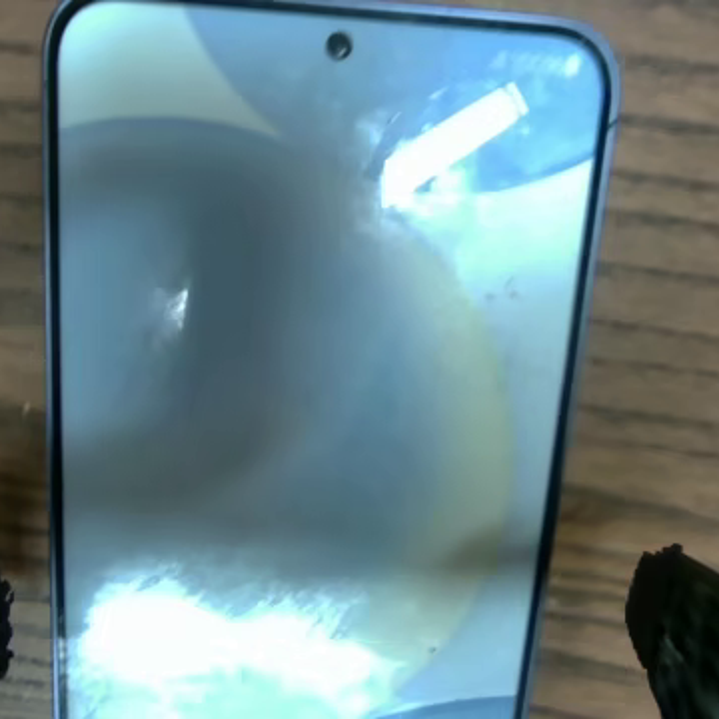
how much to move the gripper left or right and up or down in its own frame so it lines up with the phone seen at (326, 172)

4 millimetres right, 56 millimetres up

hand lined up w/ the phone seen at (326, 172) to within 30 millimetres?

no

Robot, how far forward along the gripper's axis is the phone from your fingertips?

~23 millimetres

